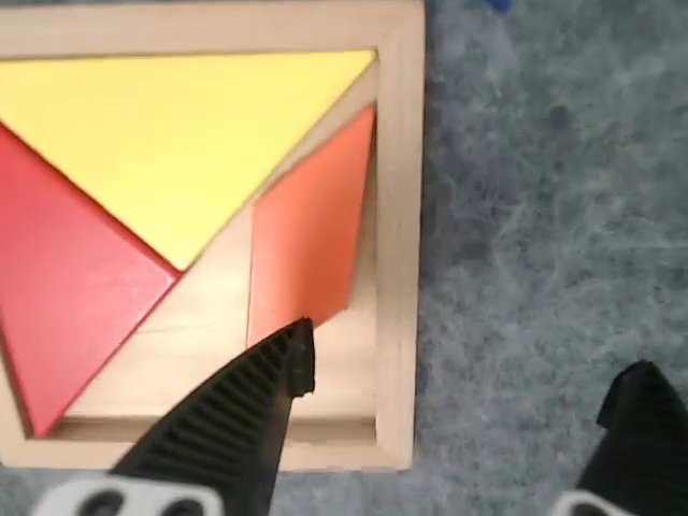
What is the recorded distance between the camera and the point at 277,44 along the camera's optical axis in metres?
0.11

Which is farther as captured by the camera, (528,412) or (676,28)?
(528,412)

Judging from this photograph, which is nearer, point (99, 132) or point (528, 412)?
point (99, 132)

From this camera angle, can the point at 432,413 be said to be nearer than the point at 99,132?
No

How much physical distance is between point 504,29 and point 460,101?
0.02 metres

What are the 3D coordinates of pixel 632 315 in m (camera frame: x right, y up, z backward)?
(0.079, -0.017, -0.132)

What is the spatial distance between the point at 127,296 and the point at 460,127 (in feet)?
0.32

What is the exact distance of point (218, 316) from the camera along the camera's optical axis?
0.14 meters

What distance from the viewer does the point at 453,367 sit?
14.0 centimetres

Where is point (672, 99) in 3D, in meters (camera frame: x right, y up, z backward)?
(0.078, 0.036, -0.114)

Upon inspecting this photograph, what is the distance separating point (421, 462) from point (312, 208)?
0.287 feet

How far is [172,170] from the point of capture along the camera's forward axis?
121mm

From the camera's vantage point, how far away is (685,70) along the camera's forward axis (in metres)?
0.11

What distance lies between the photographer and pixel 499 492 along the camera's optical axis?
152 millimetres

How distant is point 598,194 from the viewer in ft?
0.40

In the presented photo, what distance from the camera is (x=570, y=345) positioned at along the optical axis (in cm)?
13.6

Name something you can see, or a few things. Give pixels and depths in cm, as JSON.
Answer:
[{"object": "red triangle", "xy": [54, 280], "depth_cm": 13.1}, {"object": "yellow triangle", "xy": [183, 129], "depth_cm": 11.7}]

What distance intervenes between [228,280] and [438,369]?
6.5cm
